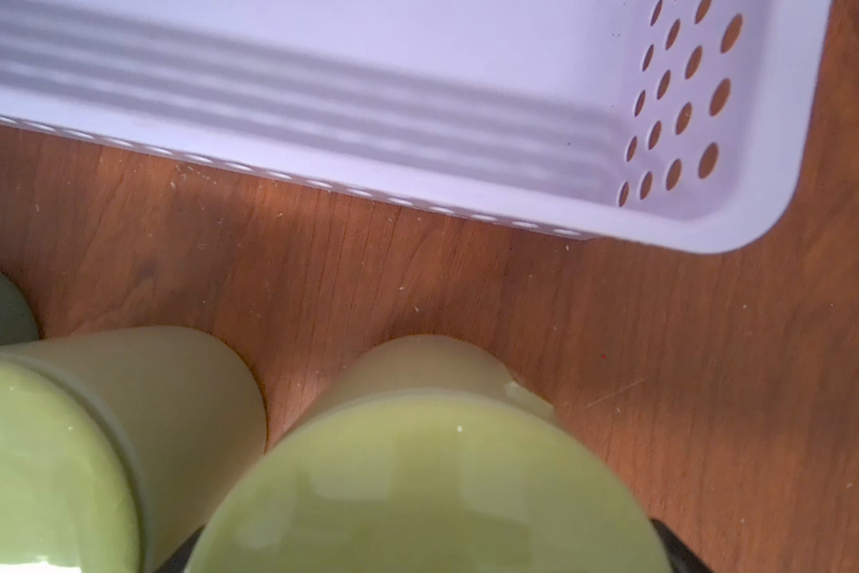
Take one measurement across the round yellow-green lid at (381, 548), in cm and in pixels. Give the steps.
Physical span ≈ 6.9 cm
Endpoints: (195, 548), (661, 548)
Span in pixels = 661 - 195 = 466 px
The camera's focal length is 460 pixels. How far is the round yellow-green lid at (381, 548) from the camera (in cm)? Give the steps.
Depth = focal length · physical span / span in pixels = 460 · 6.9 / 466 = 6.8 cm
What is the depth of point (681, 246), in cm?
9.9
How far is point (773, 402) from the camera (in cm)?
17.8
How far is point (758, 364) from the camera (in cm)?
17.8
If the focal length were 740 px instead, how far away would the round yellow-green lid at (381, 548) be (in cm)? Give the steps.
Depth = focal length · physical span / span in pixels = 740 · 6.9 / 466 = 11.0 cm
